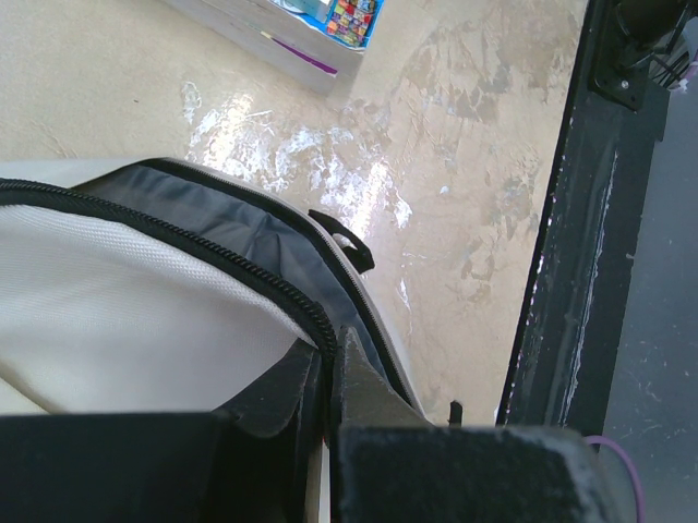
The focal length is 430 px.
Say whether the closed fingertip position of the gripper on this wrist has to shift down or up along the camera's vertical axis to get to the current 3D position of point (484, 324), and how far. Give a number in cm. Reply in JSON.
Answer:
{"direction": "down", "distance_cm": 2.9}

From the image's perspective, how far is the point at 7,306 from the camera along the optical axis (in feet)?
0.704

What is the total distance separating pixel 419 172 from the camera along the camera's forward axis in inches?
14.76

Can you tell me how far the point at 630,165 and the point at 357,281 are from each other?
35.9cm

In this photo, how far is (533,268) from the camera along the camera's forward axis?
40.3cm

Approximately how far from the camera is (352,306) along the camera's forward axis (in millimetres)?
282

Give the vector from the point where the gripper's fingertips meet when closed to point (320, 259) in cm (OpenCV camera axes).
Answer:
(-1.6, -2.8, 13.8)

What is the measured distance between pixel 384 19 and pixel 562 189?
0.236 m

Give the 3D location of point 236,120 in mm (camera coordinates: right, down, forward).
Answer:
(-93, -112, 326)

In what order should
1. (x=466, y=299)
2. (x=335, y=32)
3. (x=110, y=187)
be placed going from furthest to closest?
(x=466, y=299), (x=335, y=32), (x=110, y=187)

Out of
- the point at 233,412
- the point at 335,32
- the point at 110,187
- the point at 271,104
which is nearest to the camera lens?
the point at 233,412

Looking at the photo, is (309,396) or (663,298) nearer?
(309,396)

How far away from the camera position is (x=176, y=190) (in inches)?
10.76

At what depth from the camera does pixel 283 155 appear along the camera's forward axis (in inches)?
13.23

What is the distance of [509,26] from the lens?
428 mm

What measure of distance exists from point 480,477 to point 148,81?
0.354 metres

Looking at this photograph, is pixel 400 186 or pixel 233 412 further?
pixel 400 186

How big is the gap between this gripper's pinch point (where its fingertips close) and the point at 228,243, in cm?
16.6

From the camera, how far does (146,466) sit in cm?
3.2

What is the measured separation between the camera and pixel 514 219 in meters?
0.403

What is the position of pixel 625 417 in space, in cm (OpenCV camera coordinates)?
(26.5, 15.0, 41.3)

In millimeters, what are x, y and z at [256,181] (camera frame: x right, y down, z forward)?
(-76, -64, 327)

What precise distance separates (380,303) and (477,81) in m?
0.237

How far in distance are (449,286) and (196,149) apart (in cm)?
23.3

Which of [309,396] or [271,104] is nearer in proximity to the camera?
[309,396]

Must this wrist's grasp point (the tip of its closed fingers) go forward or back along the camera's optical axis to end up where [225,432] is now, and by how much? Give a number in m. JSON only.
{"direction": "back", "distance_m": 0.107}

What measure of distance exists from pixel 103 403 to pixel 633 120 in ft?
1.813
